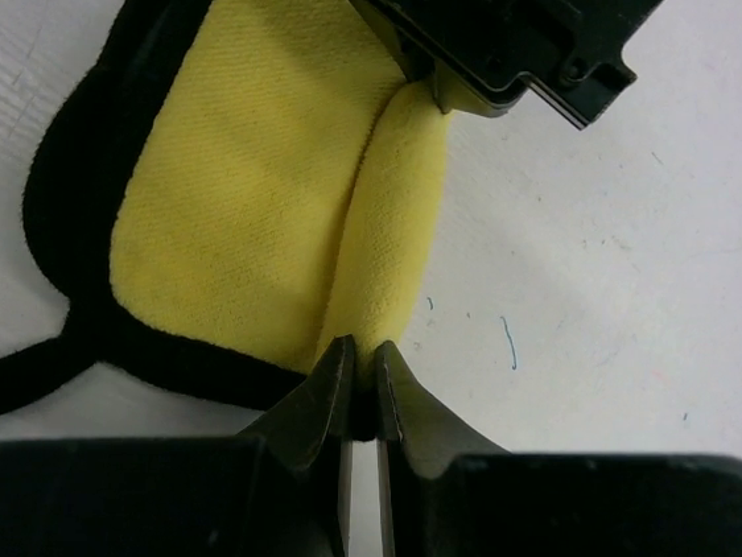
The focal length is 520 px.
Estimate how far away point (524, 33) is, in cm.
10.2
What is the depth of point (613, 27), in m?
0.10
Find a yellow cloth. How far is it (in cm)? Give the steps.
Pixel: (272, 235)
Edge pixels: (156, 119), (436, 213)
Span in pixels = sqrt((436 - 156)^2 + (213 - 119)^2) = 295 px
Actual span: about 9.4 cm
Depth = focal length * actual span / span in pixels = 520 * 9.4 / 295 = 16.6 cm
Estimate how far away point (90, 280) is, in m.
0.15
